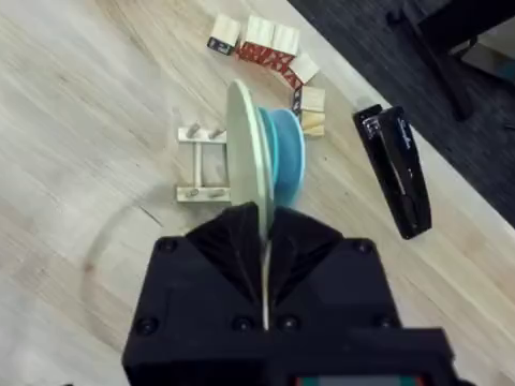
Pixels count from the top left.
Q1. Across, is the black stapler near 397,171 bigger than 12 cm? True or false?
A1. false

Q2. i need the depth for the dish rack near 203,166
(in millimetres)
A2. 462 mm

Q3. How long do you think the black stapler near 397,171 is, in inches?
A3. 6.9 in

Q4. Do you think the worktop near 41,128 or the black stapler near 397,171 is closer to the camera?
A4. the worktop

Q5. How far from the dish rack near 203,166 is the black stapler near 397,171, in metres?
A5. 0.242 m

